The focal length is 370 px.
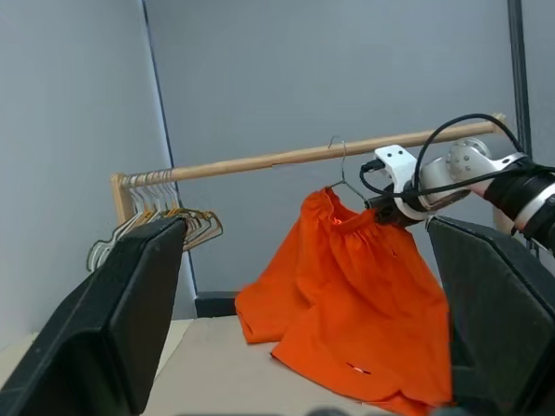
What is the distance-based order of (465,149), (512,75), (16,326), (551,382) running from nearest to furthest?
(551,382)
(465,149)
(16,326)
(512,75)

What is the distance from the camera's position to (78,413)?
0.203 ft

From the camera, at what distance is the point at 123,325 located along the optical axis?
6.4 cm

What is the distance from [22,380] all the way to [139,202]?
766 mm

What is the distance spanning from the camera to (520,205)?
367 millimetres

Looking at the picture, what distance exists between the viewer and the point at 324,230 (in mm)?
614

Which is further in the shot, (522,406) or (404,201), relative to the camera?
(404,201)

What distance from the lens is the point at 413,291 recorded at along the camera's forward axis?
0.534 m

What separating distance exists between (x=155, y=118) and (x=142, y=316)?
151.1 cm

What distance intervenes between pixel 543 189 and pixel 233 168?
52.0 cm

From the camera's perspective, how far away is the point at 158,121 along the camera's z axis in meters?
1.478

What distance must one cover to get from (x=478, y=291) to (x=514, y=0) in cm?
129.1

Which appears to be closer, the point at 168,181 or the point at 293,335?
the point at 293,335

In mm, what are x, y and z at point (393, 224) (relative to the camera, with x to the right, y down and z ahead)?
(163, 23, 521)

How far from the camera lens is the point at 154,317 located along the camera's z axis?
0.076 metres

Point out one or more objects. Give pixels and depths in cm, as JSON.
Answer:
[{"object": "shorts", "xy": [347, 302], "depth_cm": 57.7}, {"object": "wooden rail", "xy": [283, 159], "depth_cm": 64.6}]

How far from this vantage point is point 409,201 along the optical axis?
1.522ft

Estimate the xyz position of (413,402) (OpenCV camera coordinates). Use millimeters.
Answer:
(155, 221, 415)
